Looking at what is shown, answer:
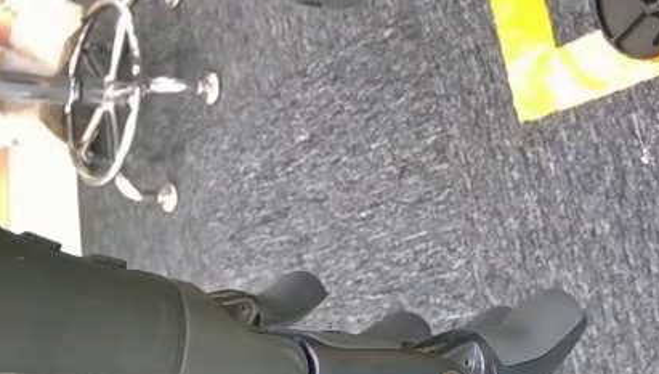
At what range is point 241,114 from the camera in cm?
61.8

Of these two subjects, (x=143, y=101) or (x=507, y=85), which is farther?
(x=143, y=101)

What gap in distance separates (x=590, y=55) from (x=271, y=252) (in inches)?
12.37

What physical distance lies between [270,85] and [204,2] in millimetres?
136

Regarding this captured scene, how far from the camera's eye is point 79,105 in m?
0.782

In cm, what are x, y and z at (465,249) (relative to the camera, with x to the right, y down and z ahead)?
(8.9, 4.0, 44.2)

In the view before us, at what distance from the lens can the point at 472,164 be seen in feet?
1.441

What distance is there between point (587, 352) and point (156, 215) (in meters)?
0.472

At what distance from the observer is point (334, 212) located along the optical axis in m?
0.533

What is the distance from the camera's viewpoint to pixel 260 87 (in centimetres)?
60.1

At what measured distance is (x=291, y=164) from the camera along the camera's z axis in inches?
22.43

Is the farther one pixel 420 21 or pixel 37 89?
pixel 37 89

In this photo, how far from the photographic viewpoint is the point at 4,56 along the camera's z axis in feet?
2.519

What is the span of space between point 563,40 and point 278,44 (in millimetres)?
265

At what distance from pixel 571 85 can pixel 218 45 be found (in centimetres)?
36.2

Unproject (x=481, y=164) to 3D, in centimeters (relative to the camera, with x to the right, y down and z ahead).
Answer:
(9.8, -1.4, 43.4)

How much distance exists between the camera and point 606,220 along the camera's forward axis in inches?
14.63

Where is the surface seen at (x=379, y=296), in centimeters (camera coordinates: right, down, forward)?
(3.7, 7.7, 49.7)

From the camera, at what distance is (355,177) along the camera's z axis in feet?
1.694

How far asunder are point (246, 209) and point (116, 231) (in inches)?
9.30
